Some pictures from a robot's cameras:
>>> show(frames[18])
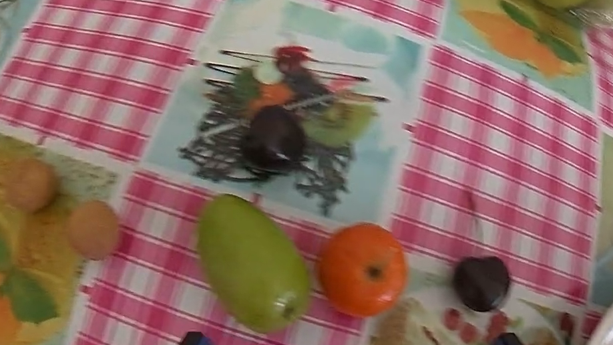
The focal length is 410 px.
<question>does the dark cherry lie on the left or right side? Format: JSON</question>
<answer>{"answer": "right"}</answer>
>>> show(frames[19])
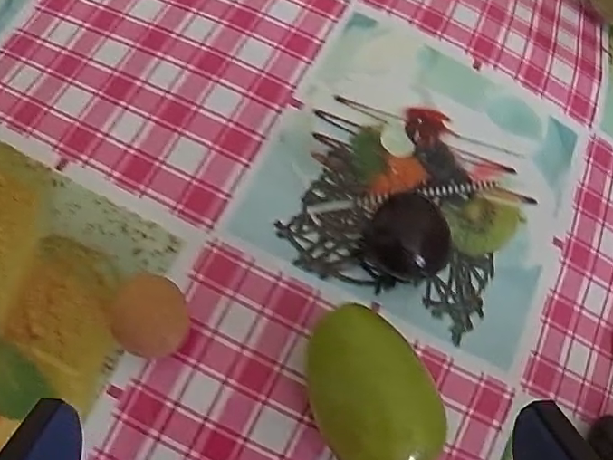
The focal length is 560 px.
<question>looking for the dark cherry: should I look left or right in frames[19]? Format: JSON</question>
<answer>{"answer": "right"}</answer>
